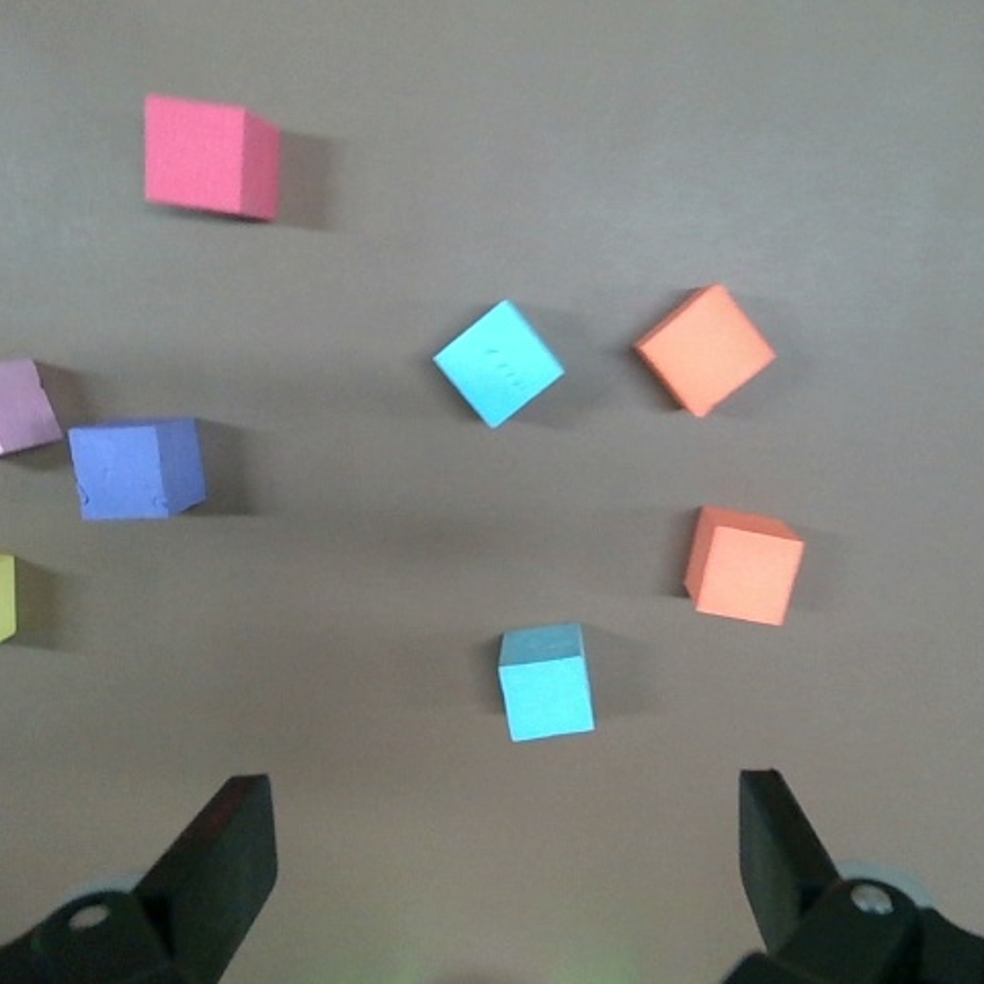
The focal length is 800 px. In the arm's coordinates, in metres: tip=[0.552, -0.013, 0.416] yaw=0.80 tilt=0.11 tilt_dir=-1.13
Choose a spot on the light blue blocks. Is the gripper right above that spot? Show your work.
Light blue blocks: at (546, 681)
Spot straight below the gripper: (560, 450)
Gap right in the picture ≈ -0.011 m
Gap up in the picture ≈ -0.153 m
Picture right, in the arm's axes = (cos(yaw), sin(yaw)) = (cos(0.80), sin(0.80)) = (0.697, 0.717)
Picture up, in the arm's axes = (-sin(yaw), cos(yaw)) = (-0.717, 0.697)
Move = gap right * picture right + gap up * picture up = -0.011 * (0.697, 0.717) + (-0.153) * (-0.717, 0.697) = (0.102, -0.115) m
Target = tip + move = (0.552, -0.013) + (0.102, -0.115) = (0.654, -0.128) m
Length of the move = sqrt(0.102^2 + (-0.115)^2) = 0.154 m
Lined up (within 0.02 m)? 0.154 >= 0.02, so no
